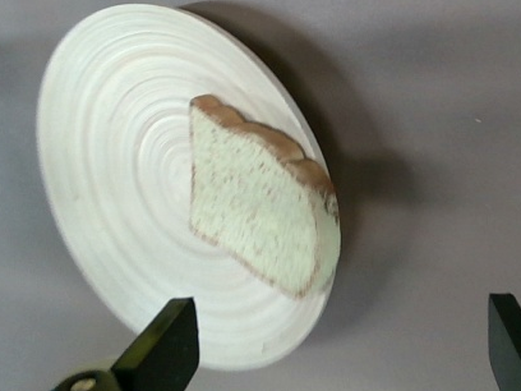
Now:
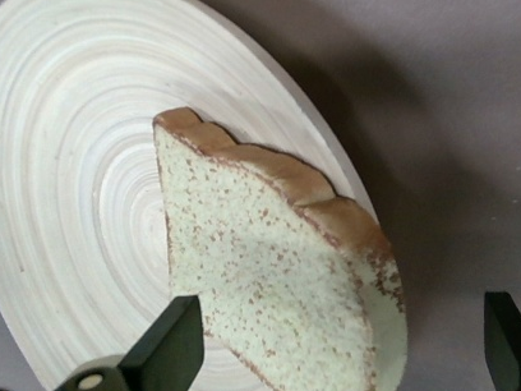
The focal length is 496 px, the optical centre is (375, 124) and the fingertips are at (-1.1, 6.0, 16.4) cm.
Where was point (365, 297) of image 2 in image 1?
[317, 215]
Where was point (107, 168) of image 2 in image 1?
[148, 129]
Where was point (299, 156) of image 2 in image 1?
[284, 132]
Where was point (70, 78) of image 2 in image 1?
[128, 67]
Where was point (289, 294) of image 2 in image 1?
[273, 214]
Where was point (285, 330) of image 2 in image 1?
[269, 237]
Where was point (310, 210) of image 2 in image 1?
[289, 164]
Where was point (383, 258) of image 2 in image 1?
[328, 193]
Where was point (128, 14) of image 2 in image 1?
[178, 33]
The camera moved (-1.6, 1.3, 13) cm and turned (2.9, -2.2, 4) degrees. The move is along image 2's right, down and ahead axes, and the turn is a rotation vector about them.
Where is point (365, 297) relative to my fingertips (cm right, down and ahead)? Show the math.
Same point in image 1: (317, 215)
Lens distortion: small
Corrected for the turn = (317, 215) rotated by (-2.9, 2.2, -4) degrees = (343, 244)
Shift in y = 244 - 297 = -53 px
Pixels from centre = 244 - 124 = 120 px
Depth = (focal length * move down - pixels from centre * move ahead) / shift = (496 * 1.3 - 120 * 13) / (-53) = (644.8 - 1560) / (-53) = -915.2 / (-53) = 17.3 cm
Right of the camera = (x - centre x) * depth / focal length = (365 - 375) * 17.3 / 496 = -0.3 cm
Down from the camera = (y - centre y) * depth / focal length = (297 - 124) * 17.3 / 496 = 6.0 cm
Offset = (right, down, depth) - fingertips = (-0.3, 6.0, 17.3) - (-1.1, 6.0, 16.4) = (0.8, 0.0, 0.9) cm
Between the fingers? maybe
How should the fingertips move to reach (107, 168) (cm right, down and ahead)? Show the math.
Same point in image 1: (148, 129)
Lens distortion: small
Corrected for the turn = (148, 129) rotated by (-2.9, 2.2, -4) degrees = (172, 169)
Shift in x = 172 - 107 = 65 px
Pixels from centre = 172 - 375 = -203 px
Depth = (focal length * move right - pixels from centre * move ahead) / shift = (496 * (-1.6) - (-203) * 13) / 65 = (-793.6 - (-2639)) / 65 = 1845.4 / 65 = 28.4 cm
Right of the camera ≈ -15.5 cm
Down from the camera ≈ 2.5 cm
Offset = (right, down, depth) - fingertips = (-15.5, 2.5, 28.4) - (-1.1, 6.0, 16.4) = (-14.4, -3.5, 12.0) cm
Between the fingers? no
